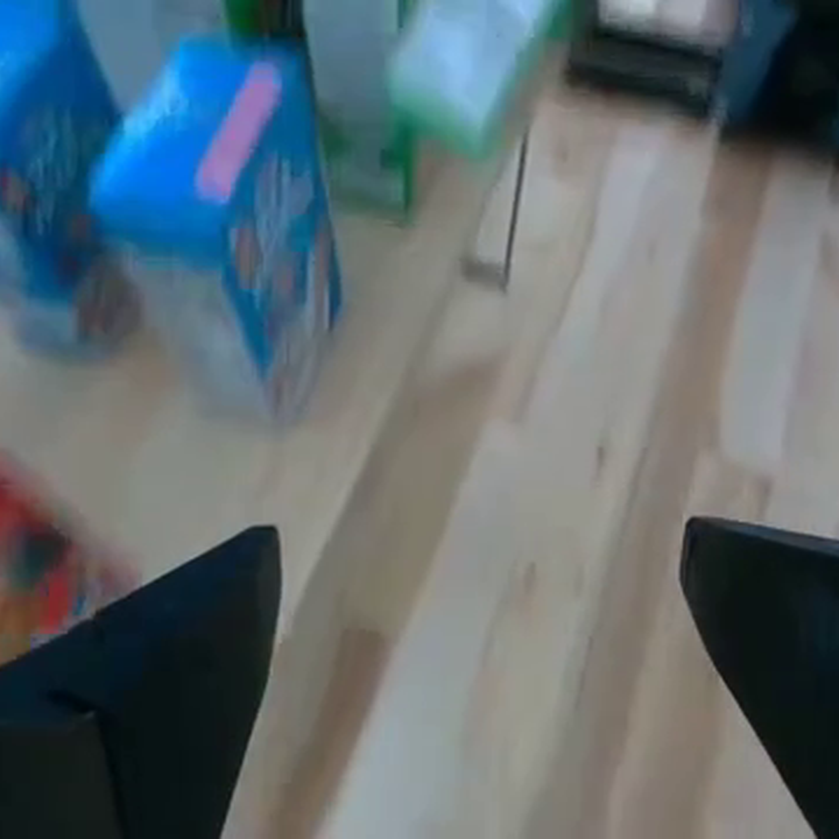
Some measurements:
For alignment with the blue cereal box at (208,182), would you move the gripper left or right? left
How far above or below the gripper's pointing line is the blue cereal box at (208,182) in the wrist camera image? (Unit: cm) up 5
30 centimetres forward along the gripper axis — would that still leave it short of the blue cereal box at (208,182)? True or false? false
